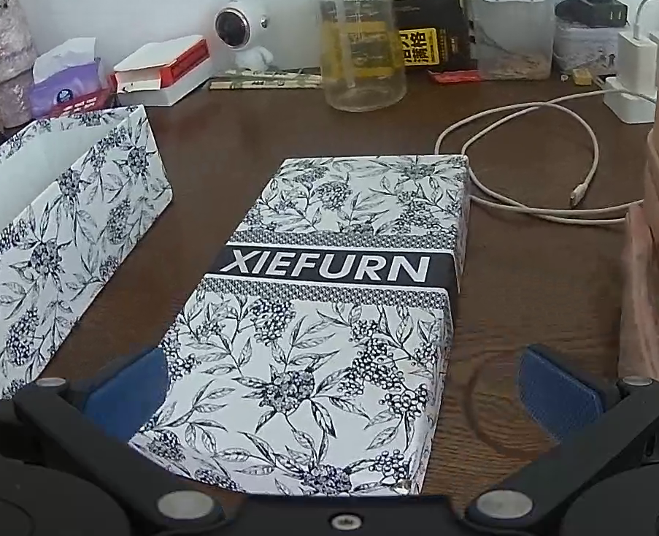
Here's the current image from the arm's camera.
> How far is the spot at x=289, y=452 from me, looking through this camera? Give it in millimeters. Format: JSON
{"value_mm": 235}
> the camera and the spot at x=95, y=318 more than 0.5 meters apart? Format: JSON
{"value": false}
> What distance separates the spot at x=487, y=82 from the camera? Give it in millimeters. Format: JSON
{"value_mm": 623}
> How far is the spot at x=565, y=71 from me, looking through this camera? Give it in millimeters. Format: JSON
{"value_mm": 607}
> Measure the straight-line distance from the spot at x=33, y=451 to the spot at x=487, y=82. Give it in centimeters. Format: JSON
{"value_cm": 65.2}
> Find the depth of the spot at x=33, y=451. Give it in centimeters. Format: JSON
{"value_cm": 7.7}
